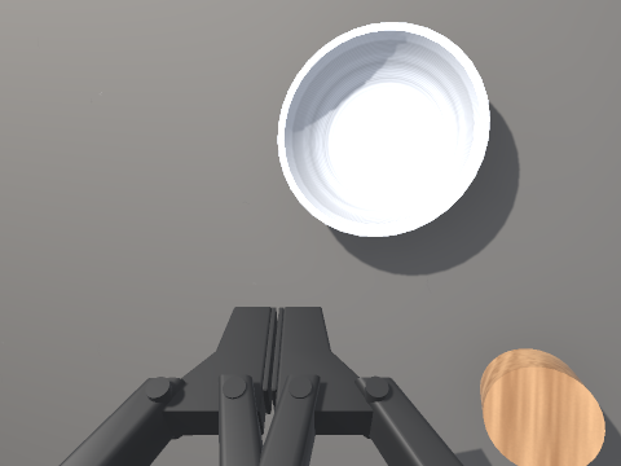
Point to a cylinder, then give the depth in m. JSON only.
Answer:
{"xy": [540, 410], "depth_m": 0.130}

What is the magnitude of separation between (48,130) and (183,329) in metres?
0.15

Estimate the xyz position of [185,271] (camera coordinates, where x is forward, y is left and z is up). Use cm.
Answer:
(20.5, 6.4, -2.0)

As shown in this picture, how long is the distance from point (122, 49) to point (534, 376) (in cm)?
24.6

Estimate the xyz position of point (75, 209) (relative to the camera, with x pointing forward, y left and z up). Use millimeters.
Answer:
(231, 135, 14)

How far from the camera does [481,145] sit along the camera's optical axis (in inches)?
5.33

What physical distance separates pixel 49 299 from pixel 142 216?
0.281 feet

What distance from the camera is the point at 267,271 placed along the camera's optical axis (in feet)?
0.62

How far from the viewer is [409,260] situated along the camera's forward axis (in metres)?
0.17

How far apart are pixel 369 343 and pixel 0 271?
238 mm

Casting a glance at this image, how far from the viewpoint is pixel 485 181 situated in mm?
154

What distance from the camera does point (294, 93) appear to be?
0.16 meters

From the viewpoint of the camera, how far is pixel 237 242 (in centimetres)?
19.4

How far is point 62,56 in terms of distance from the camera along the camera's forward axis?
233 mm

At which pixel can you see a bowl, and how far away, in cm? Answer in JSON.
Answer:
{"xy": [383, 130], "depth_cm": 16.4}

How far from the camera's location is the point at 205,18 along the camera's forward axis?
19.9cm
